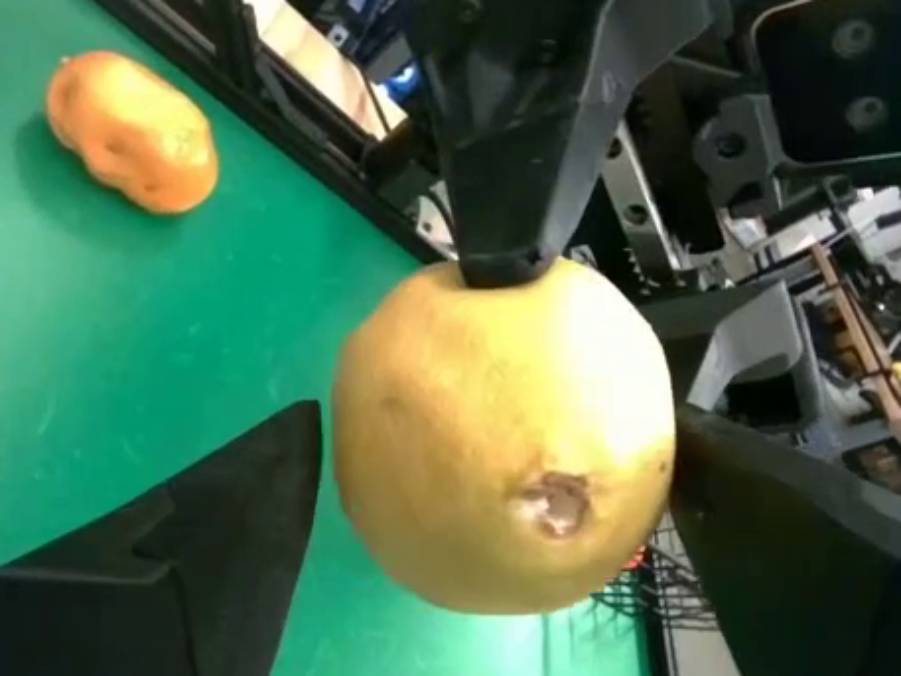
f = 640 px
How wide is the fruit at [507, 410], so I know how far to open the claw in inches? Approx. 1.9 in.
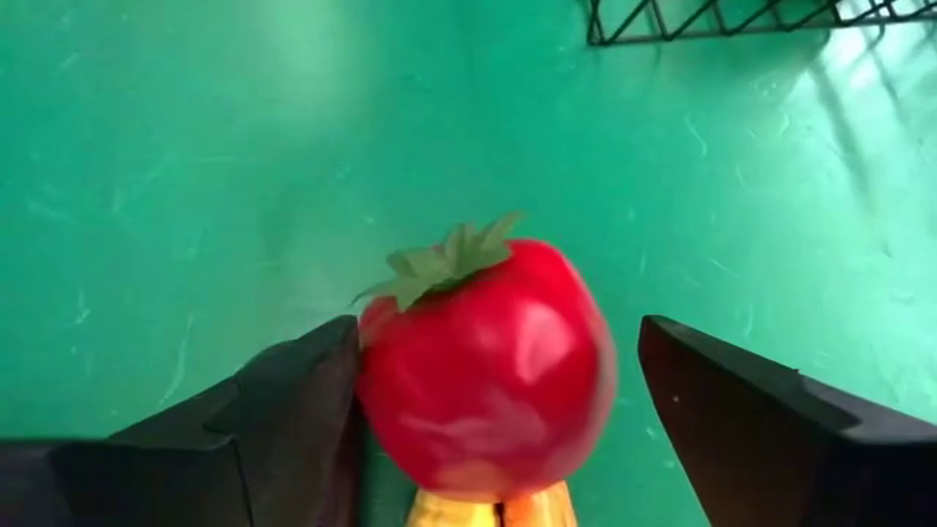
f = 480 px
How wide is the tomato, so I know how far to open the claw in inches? Approx. 2.3 in.
